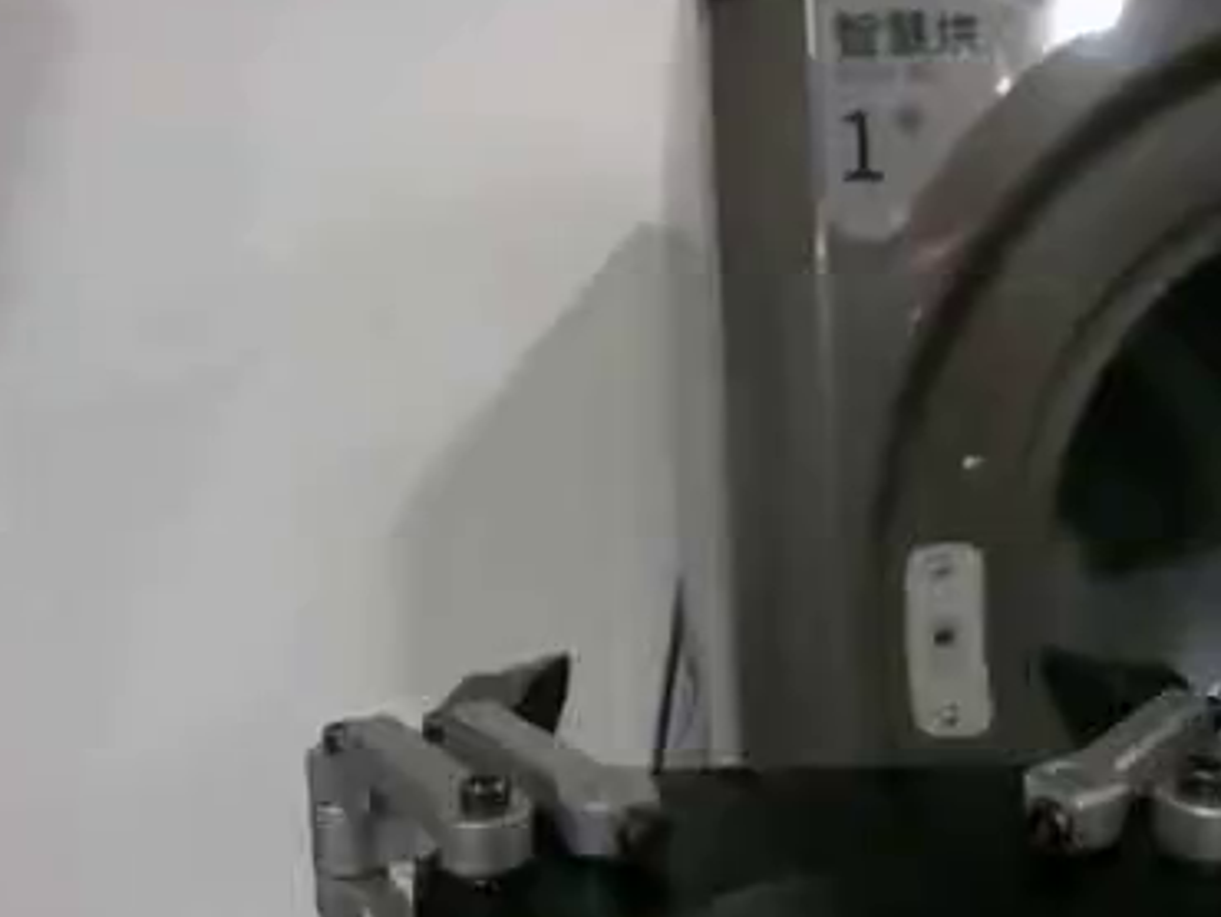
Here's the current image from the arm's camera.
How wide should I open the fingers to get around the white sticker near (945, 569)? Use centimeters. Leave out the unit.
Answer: 3.6
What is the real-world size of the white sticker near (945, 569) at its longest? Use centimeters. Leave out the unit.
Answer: 8.4
